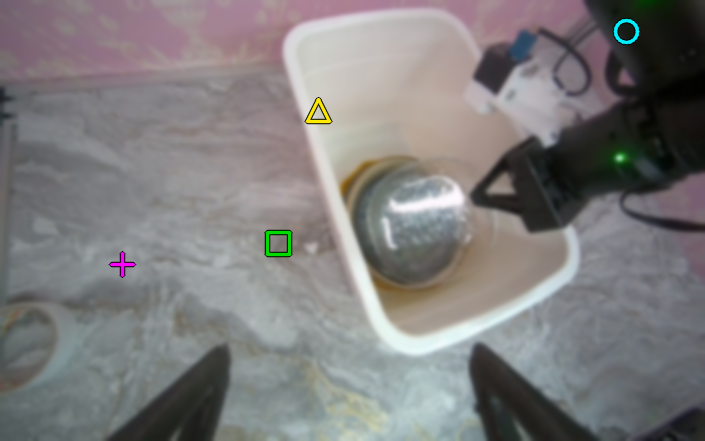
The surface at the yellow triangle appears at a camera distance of 15 inches.
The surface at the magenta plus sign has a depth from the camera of 13 inches.
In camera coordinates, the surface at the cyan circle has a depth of 5 inches.
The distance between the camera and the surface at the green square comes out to 15 inches.
